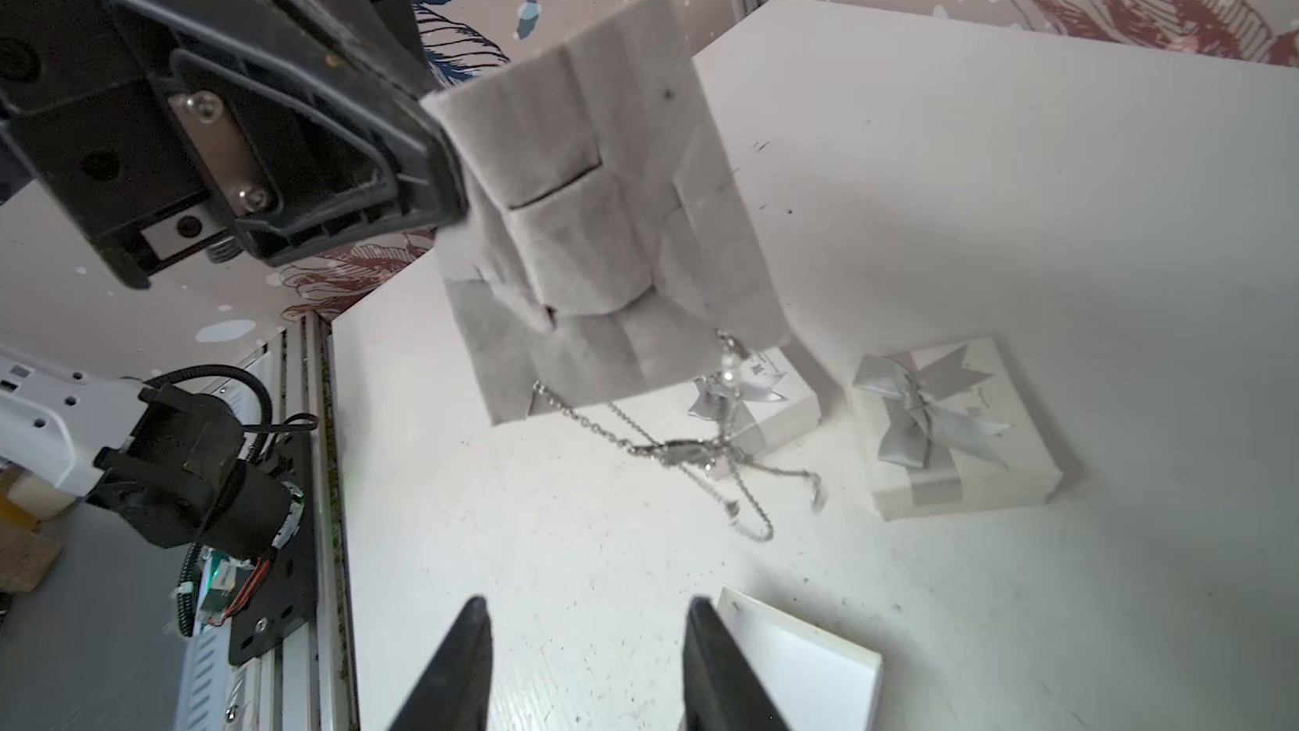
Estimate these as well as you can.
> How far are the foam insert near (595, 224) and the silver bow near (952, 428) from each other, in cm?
24.5
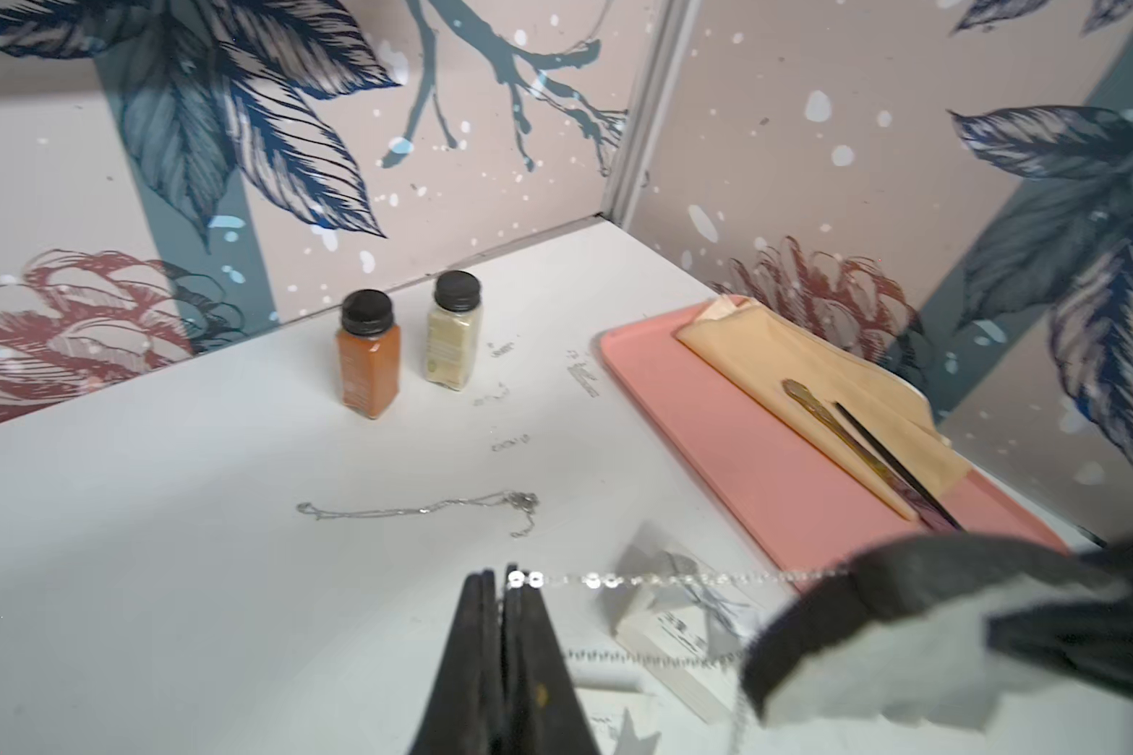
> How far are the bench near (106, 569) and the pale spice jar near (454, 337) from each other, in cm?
28.9
